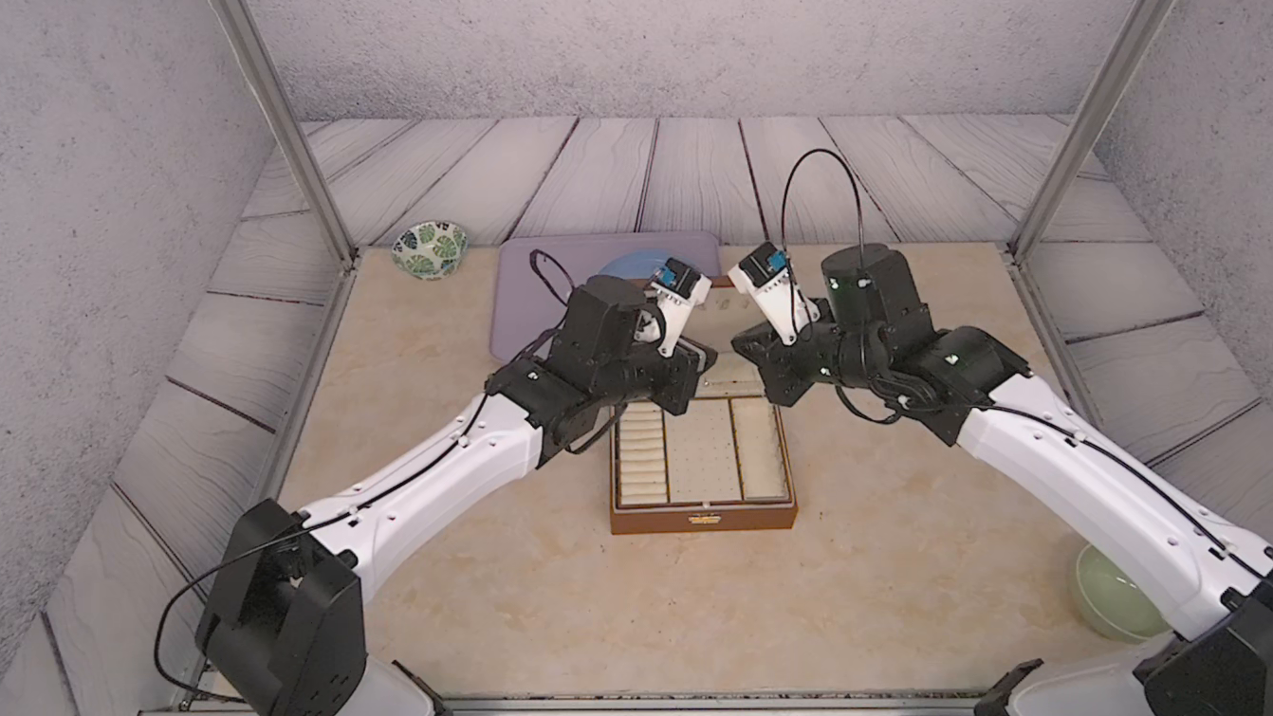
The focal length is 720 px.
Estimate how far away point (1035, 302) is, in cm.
121.6
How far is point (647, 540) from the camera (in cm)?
90.1
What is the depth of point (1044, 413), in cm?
50.1
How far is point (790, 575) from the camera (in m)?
0.89
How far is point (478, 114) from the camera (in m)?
1.07
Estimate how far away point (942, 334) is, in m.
0.59
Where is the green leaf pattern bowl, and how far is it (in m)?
(429, 248), 1.218 m
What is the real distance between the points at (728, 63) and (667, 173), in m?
0.21
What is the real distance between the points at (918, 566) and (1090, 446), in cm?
47.0
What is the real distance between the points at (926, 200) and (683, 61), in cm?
48.9
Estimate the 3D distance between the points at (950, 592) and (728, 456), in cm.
30.7
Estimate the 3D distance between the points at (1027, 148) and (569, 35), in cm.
72.7
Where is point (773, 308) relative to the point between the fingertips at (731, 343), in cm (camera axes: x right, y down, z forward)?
2.7, -3.9, -9.6
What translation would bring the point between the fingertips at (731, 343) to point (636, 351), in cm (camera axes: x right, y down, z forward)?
-10.0, 0.1, -9.7
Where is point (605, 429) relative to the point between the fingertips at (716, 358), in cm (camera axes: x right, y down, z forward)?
-11.9, 6.5, -7.3
